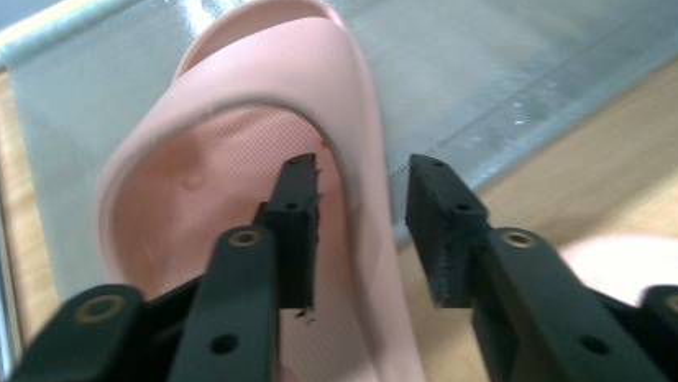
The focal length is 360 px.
Q: Say the depth of point [442, 223]. A rough figure will do. Don't use digits.
A: eight centimetres
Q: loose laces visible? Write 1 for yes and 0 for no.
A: 0
Q: Does this frame include the sandal? Write 1 for yes and 0 for no.
A: 1
Q: Point [235, 200] or point [365, 251], farther from camera?
A: point [235, 200]
